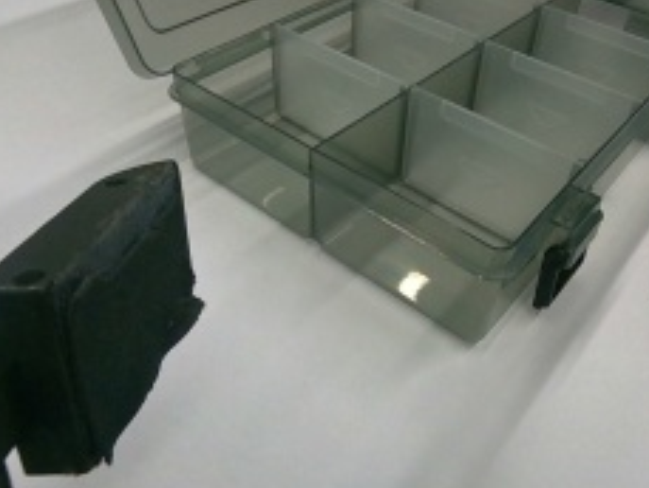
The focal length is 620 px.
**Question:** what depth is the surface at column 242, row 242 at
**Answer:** 21.0 centimeters.

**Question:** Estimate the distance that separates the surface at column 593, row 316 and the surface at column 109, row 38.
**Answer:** 25.8 centimeters.

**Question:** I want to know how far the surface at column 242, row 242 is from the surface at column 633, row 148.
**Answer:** 15.8 centimeters.

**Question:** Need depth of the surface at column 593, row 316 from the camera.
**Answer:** 18.7 centimeters.

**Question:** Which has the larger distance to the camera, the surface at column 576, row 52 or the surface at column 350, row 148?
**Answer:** The surface at column 576, row 52.

